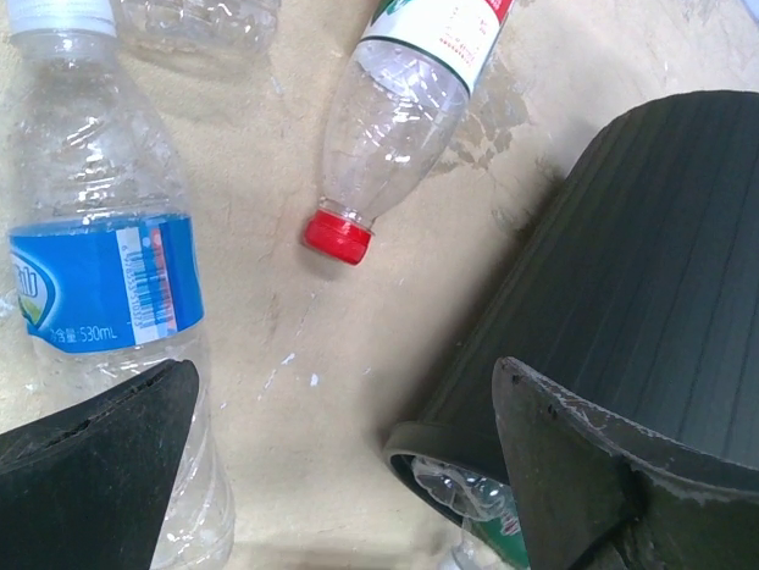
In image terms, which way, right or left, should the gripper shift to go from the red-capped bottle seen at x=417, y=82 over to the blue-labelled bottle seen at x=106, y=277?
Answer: left
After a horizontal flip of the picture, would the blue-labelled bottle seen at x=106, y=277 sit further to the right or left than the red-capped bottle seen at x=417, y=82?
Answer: right
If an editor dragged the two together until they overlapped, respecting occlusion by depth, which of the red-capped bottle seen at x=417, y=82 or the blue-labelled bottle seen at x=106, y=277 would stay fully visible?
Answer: the blue-labelled bottle
